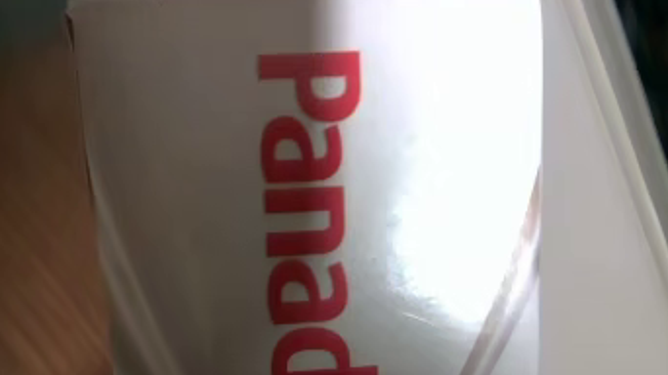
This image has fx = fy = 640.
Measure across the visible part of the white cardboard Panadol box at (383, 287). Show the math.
Actual size ≈ 4.9 cm
Opposite edges: (111, 296), (537, 282)
Size in the image = sqrt((537 - 111)^2 + (296 - 282)^2) = 426 px
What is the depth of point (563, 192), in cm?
61.6
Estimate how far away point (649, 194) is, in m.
0.59
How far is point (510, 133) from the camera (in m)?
0.07
